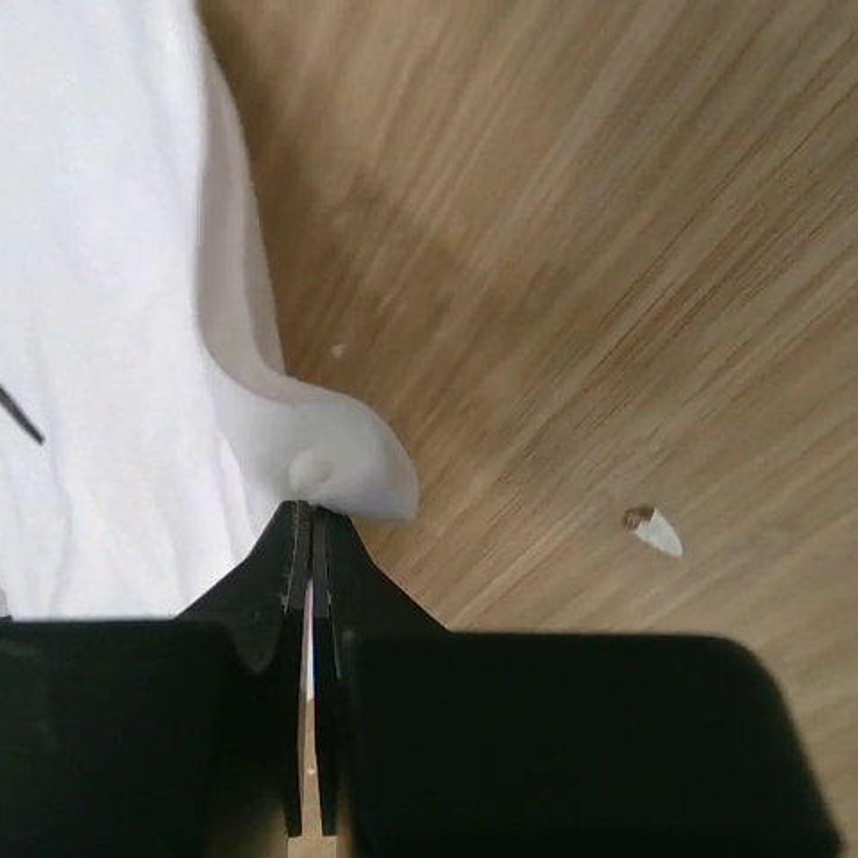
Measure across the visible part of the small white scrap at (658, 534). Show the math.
Real size ≈ 1.5 cm
Edge pixels: (632, 508), (680, 556)
Apparent size = √((680 - 632)² + (556 - 508)²) = 68 px
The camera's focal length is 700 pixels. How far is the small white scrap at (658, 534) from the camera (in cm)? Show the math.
Distance from the camera = focal length · real size / apparent size = 700 · 1.5 / 68 = 15.4 cm
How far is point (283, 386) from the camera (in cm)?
17.1
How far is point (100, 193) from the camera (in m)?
0.21
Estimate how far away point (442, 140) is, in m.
0.15
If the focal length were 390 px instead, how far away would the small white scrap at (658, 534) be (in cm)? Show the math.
Distance from the camera = focal length · real size / apparent size = 390 · 1.5 / 68 = 8.6 cm
